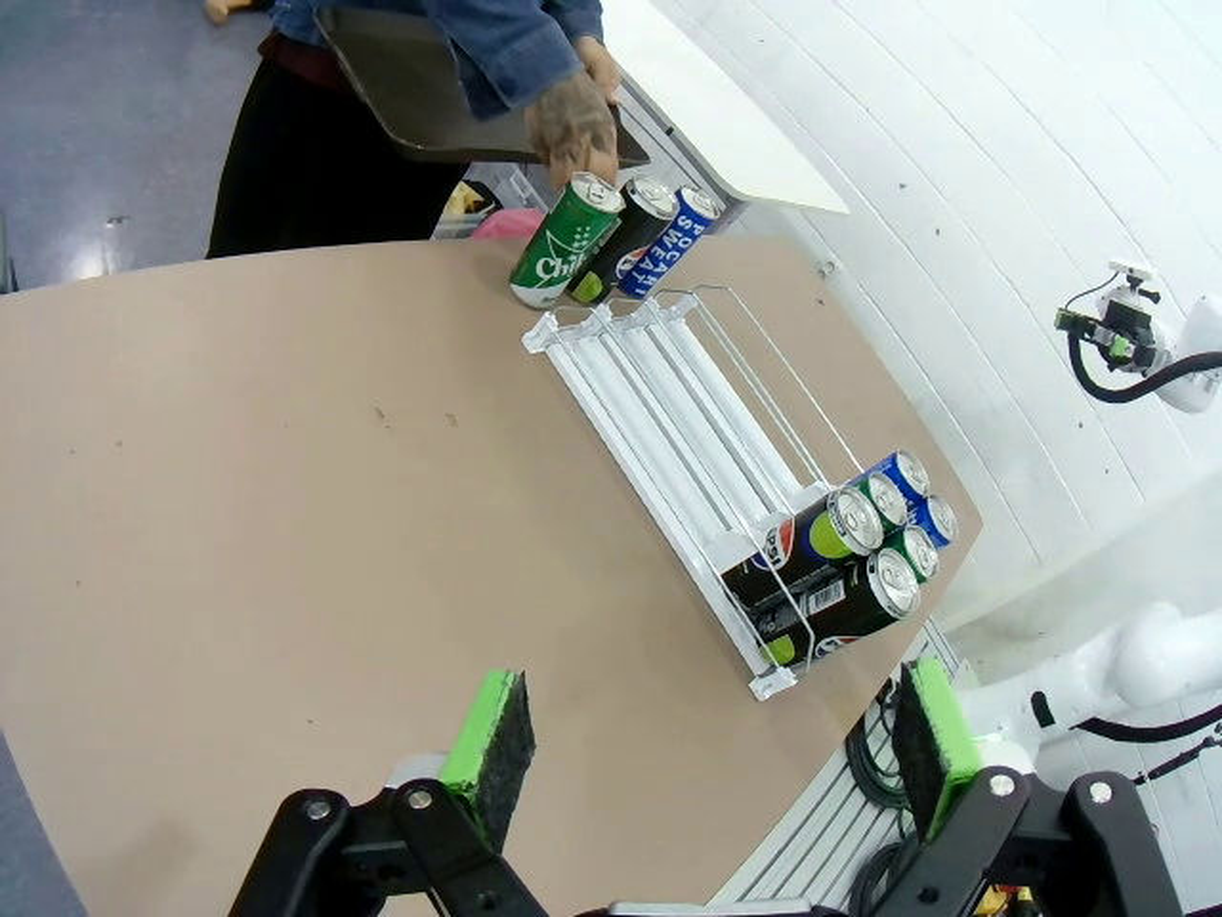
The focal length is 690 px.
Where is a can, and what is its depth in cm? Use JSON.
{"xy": [587, 209], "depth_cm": 54.4}
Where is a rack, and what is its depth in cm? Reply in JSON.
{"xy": [718, 463], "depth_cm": 66.4}
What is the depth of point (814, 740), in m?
0.560
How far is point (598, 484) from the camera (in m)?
0.569
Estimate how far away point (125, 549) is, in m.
0.325
